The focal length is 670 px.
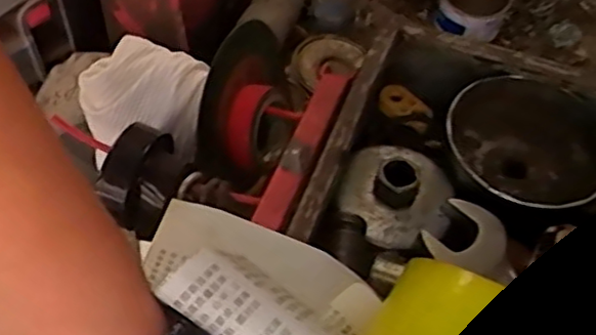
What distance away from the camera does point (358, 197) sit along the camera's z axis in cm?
35.2

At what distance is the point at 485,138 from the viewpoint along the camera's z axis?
39.8cm

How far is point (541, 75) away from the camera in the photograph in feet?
1.237

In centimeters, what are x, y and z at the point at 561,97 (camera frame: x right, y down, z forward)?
(15.3, -4.0, 39.0)

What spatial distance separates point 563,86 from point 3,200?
0.305 meters

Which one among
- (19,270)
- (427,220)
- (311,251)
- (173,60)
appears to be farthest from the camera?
(173,60)

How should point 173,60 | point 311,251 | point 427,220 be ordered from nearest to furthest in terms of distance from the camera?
point 311,251, point 427,220, point 173,60

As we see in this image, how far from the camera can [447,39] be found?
0.384 m

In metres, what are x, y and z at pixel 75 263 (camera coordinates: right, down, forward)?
(-0.063, 0.027, 0.189)

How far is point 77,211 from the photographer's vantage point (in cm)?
19.9

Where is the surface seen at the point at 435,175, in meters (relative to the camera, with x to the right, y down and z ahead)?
(0.074, 0.004, 0.363)

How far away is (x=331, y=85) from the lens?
37.0 cm

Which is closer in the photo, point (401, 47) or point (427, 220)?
point (427, 220)

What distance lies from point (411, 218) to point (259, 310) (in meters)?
0.163

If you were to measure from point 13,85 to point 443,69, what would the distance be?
0.862ft

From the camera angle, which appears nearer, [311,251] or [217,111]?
[311,251]

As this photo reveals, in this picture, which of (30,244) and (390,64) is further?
(390,64)

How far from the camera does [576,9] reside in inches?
59.43

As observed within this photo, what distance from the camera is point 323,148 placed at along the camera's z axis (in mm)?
342

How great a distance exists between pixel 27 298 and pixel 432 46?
27.6 cm

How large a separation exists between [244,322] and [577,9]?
1.514m

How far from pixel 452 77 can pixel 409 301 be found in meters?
0.182

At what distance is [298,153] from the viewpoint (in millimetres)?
345
